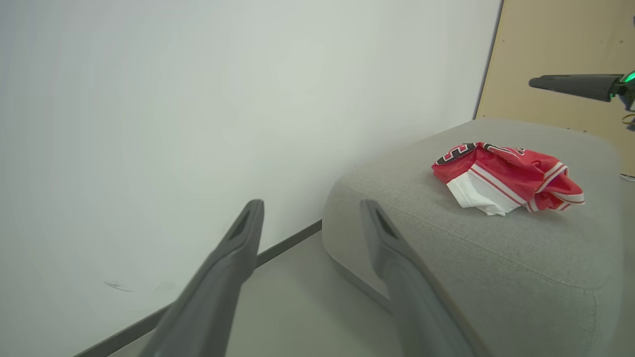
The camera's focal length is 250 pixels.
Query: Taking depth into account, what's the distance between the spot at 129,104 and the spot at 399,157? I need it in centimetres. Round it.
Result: 59
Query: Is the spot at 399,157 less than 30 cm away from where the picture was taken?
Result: Nope.
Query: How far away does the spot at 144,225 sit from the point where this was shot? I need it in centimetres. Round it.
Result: 51
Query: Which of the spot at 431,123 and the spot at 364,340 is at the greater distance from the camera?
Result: spot at 431,123
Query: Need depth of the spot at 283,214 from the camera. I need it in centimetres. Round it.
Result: 78
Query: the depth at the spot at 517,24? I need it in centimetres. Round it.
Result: 125
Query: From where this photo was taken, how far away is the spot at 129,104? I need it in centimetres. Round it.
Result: 42
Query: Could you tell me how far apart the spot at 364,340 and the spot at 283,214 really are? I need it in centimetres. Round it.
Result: 40
